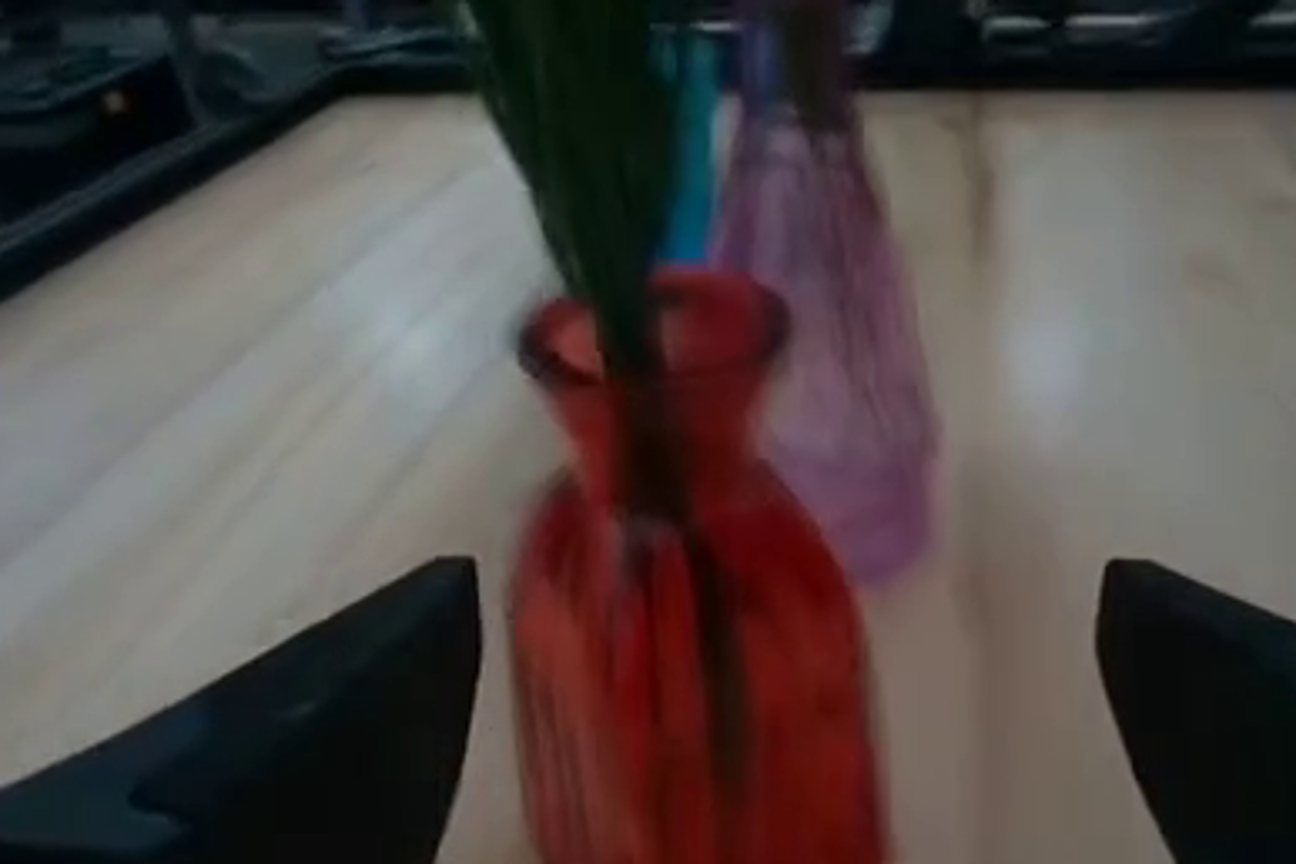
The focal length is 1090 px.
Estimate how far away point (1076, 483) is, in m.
0.295
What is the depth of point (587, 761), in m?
0.160
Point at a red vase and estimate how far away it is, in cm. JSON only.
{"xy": [684, 614], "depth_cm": 14.9}
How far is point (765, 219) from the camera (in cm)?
22.8
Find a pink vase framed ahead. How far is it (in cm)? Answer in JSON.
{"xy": [805, 222], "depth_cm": 22.8}
